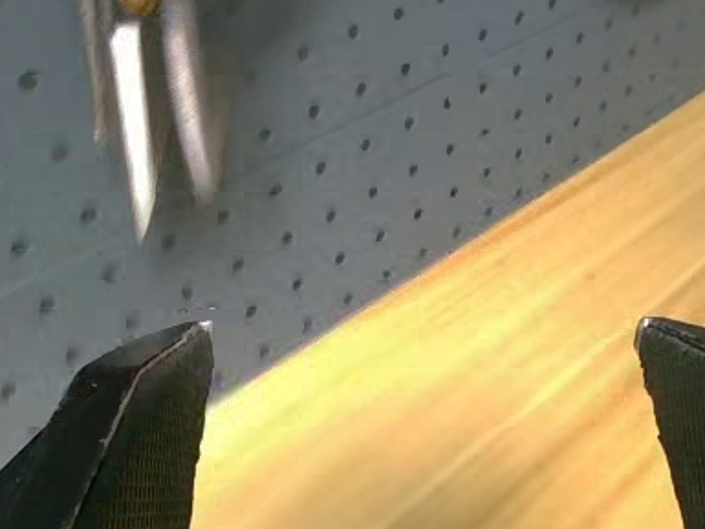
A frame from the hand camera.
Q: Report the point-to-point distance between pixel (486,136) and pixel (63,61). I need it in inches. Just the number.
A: 8.6
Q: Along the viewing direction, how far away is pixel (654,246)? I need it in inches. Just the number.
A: 14.7
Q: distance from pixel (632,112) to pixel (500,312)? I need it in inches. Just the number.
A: 7.2
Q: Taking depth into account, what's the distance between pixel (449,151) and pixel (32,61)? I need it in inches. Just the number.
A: 8.1
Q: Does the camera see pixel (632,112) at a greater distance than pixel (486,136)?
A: yes
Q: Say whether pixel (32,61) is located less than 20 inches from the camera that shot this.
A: yes
